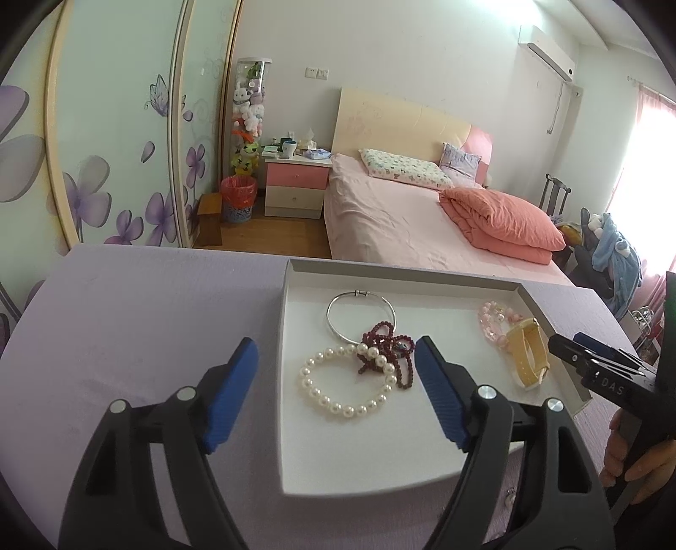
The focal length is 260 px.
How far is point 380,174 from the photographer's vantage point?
162.2 centimetres

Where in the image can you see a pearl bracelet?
[333, 407]

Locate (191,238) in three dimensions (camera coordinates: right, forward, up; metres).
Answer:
(-0.917, 1.449, 0.236)

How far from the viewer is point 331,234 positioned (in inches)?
59.09

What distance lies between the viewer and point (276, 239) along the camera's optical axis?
5.501 feet

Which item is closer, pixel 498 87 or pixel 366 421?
pixel 366 421

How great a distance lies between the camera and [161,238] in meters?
1.07

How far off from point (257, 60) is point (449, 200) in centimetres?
163.2

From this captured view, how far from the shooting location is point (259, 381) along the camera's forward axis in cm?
18.5

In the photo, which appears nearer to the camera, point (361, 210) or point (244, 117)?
point (361, 210)

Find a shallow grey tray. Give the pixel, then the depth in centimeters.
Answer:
[401, 270], 28.2 centimeters

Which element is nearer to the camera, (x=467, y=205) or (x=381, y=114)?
(x=467, y=205)

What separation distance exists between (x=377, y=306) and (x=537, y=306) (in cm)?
23.6

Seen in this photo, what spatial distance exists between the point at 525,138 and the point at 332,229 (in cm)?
243.7

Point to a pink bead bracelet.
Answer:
(490,325)

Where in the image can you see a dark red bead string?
(384, 338)

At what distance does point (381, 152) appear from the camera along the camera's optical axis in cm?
184.1

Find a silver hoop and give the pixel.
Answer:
(361, 292)

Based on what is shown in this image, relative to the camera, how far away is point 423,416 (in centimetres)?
18.1

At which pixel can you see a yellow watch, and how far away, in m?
[526, 355], 0.210 m

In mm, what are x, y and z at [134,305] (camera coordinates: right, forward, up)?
(-208, 206, -30)

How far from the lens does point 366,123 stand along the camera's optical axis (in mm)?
1783

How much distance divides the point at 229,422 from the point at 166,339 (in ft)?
0.54
